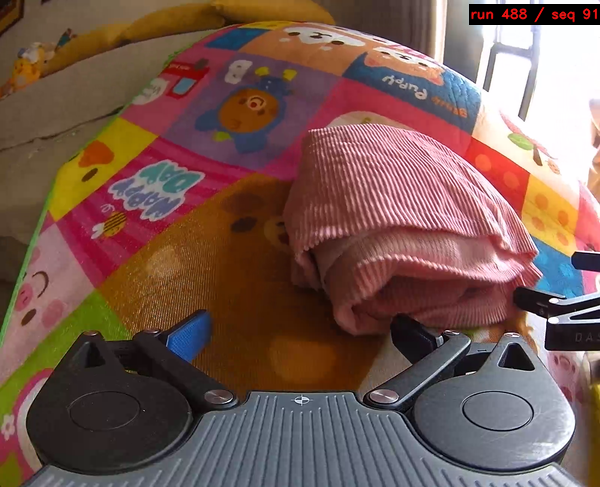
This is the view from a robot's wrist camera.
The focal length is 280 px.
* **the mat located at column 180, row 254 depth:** 19 cm
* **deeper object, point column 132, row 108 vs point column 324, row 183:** point column 132, row 108
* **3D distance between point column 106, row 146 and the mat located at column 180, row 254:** 33 cm
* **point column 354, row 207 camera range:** 15 cm
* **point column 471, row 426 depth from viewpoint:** 4 cm
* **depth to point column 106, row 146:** 35 cm
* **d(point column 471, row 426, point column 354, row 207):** 12 cm
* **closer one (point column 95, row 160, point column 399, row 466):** point column 399, row 466
